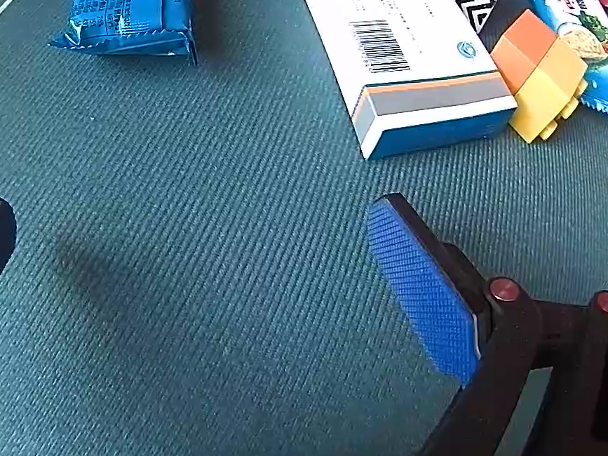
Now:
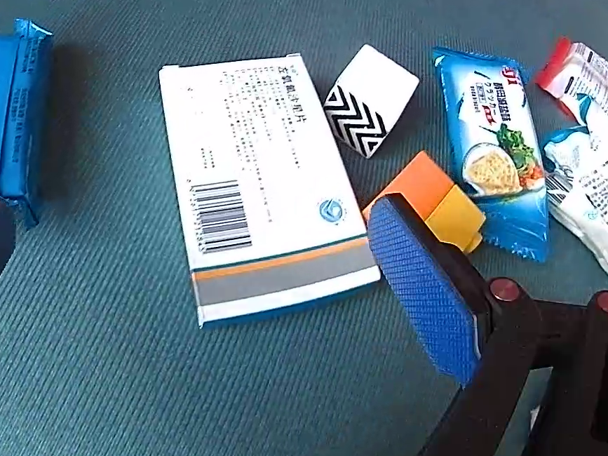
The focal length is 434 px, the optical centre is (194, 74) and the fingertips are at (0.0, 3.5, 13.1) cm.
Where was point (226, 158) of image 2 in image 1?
[373, 4]
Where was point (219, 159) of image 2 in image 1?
[367, 5]
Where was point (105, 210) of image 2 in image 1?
[258, 62]
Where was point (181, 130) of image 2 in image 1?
out of view
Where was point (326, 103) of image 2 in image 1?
out of view
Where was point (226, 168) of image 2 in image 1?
[374, 11]
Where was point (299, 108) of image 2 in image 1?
out of view
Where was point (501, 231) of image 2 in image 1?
[593, 95]
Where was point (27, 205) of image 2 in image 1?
[190, 43]
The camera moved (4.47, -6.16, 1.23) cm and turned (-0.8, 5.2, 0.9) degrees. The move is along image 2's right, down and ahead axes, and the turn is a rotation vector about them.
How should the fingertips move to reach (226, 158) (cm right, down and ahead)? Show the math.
Same point in image 1: (373, 4)
Lens distortion: significant, but it mostly cancels in the depth
Without the rotation = (373, 4) rotated by (0.8, -5.2, -0.9) degrees = (328, -2)
Parallax in y = -2 - 158 = -160 px
Pixels from centre = -2 - 74 = -76 px
Depth = (focal length × move down - pixels from centre × move ahead) / parallax = (434 × (-6.16) - (-76) × 1.23) / (-160) = (-2673.44 - (-93.48)) / (-160) = -2579.96 / (-160) = 16.1 cm
Right of the camera = (x - centre x) × depth / focal length = (226 - 194) × 16.1 / 434 = 1.2 cm
Down from the camera = (y - centre y) × depth / focal length = (158 - 74) × 16.1 / 434 = 3.1 cm
From the fingertips = (right, down, depth) - fingertips = (1.2, 3.1, 16.1) - (0.0, 3.5, 13.1) = (1.2, -0.4, 3.0) cm
Between the fingers? no
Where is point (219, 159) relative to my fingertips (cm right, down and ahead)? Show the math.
Same point in image 1: (367, 5)
Lens distortion: significant, but it mostly cancels in the depth
Without the rotation = (367, 5) rotated by (0.8, -5.2, -0.9) degrees = (322, -1)
Parallax in y = -1 - 159 = -160 px
Pixels from centre = -1 - 74 = -75 px
Depth = (focal length × move down - pixels from centre × move ahead) / parallax = (434 × (-6.16) - (-75) × 1.23) / (-160) = (-2673.44 - (-92.25)) / (-160) = -2581.19 / (-160) = 16.1 cm
Right of the camera = (x - centre x) × depth / focal length = (219 - 194) × 16.1 / 434 = 0.9 cm
Down from the camera = (y - centre y) × depth / focal length = (159 - 74) × 16.1 / 434 = 3.2 cm
From the fingertips = (right, down, depth) - fingertips = (0.9, 3.2, 16.1) - (0.0, 3.5, 13.1) = (0.9, -0.3, 3.0) cm
Between the fingers? no
